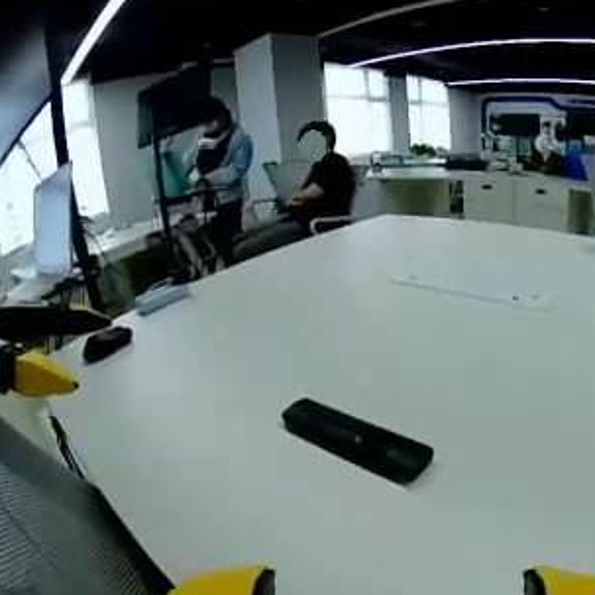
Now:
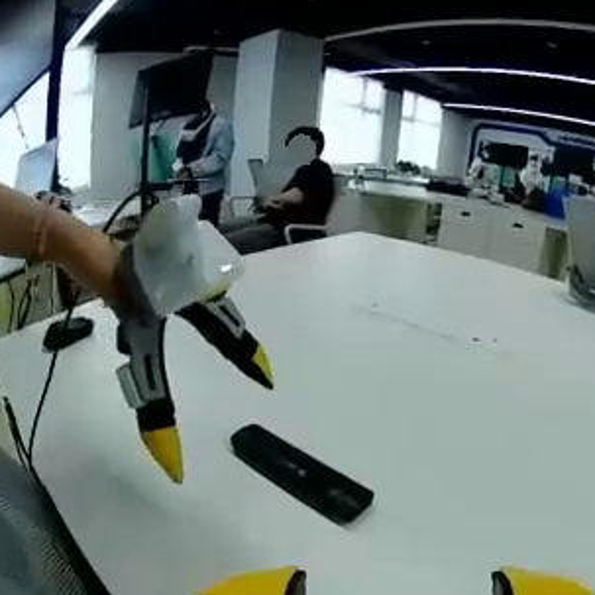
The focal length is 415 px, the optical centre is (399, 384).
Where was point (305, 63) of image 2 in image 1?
[302, 63]
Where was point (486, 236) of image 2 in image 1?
[511, 206]
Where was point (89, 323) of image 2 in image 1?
[127, 331]
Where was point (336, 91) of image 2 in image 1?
[338, 85]
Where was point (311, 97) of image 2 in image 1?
[314, 94]
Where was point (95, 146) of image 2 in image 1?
[107, 172]
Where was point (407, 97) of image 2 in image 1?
[410, 81]
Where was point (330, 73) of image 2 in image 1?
[329, 68]
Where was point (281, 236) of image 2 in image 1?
[307, 230]
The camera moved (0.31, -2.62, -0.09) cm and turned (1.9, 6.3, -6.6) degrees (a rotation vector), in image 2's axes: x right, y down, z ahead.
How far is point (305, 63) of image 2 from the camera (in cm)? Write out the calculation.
In image 1: (302, 63)
Lens distortion: too large to triangulate
Depth ≈ 346.5 cm
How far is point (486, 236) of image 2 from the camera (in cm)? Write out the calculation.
In image 1: (511, 206)
Lens distortion: too large to triangulate
Depth ≈ 278.7 cm
